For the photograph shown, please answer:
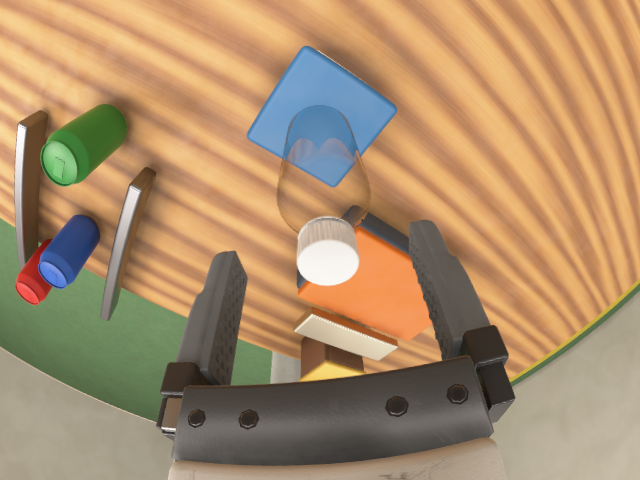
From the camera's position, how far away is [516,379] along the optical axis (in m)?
2.660

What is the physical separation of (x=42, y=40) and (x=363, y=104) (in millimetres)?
432

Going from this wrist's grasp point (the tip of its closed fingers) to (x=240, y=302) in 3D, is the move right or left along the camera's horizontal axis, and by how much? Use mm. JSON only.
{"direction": "left", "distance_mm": 32}

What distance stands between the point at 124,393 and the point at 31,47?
343.1 centimetres

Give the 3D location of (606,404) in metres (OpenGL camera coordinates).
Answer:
(2.523, -1.448, -1.797)

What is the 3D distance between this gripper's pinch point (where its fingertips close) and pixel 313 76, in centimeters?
19.7

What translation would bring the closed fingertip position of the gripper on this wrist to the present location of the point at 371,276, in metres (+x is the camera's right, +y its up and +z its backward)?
(0.069, -0.045, -0.309)

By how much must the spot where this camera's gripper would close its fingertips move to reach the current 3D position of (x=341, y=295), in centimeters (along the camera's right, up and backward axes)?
(2.9, -7.5, -33.1)

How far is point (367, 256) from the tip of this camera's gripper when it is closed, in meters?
0.292

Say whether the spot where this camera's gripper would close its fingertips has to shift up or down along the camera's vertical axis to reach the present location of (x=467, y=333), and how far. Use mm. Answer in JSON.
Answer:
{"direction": "down", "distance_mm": 20}

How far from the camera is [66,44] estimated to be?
0.271 m

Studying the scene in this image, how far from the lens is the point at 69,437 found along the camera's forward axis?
2367 mm

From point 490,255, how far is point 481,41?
13.86 inches

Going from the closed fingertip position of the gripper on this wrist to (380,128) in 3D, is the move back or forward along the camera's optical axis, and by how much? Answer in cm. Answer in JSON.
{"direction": "forward", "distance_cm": 16.2}

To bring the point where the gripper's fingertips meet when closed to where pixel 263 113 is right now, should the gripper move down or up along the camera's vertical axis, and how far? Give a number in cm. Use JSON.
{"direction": "up", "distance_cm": 12.1}

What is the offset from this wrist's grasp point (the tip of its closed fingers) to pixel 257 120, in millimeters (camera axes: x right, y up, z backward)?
(-60, 116, -155)

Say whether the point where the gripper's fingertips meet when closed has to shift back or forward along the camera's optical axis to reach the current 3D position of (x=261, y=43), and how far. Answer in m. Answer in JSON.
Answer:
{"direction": "forward", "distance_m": 0.177}

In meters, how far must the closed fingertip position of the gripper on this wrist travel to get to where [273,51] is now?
0.286

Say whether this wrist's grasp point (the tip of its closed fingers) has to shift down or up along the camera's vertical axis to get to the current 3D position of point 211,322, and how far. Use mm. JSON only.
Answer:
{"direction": "down", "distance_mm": 22}

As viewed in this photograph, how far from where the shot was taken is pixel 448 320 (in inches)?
3.32
